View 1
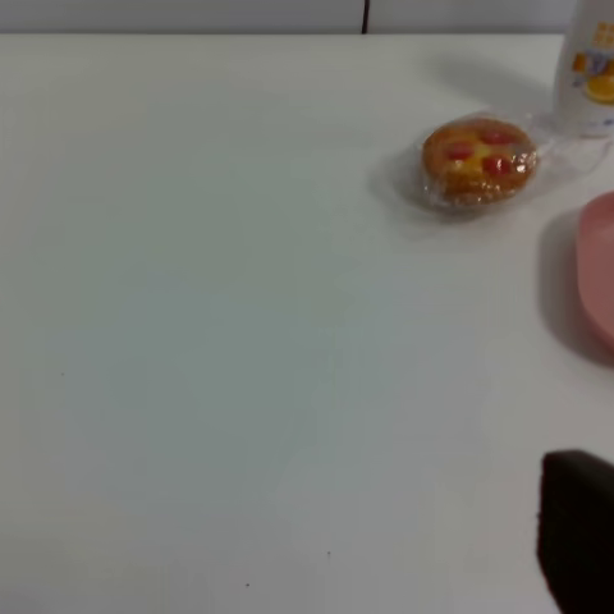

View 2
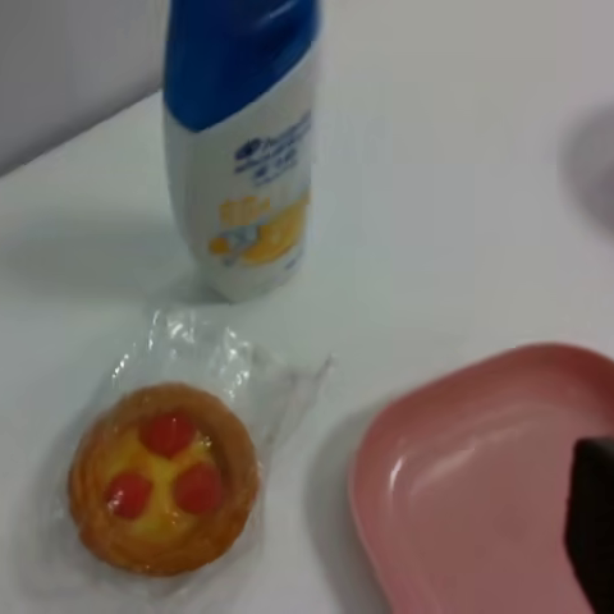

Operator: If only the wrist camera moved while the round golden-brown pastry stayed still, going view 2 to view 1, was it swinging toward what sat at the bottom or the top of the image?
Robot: the bottom
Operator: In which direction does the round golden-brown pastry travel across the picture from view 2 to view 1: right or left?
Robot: right
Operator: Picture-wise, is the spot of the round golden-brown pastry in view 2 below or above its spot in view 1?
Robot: below
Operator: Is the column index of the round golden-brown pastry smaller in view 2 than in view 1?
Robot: yes
